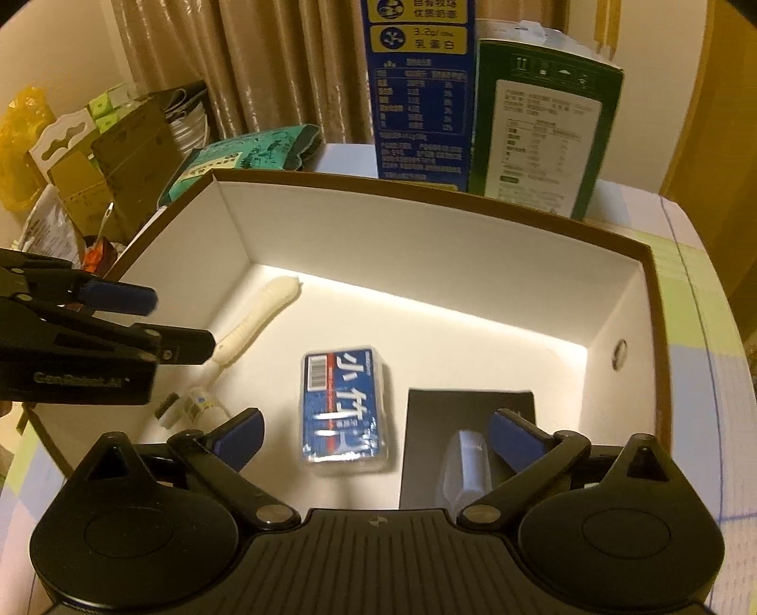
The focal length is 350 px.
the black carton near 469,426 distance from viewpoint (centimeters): 18
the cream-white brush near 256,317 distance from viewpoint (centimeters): 28
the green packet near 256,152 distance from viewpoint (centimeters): 39
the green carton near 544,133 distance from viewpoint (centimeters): 24
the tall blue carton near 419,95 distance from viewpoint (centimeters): 25
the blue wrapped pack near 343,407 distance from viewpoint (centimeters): 21
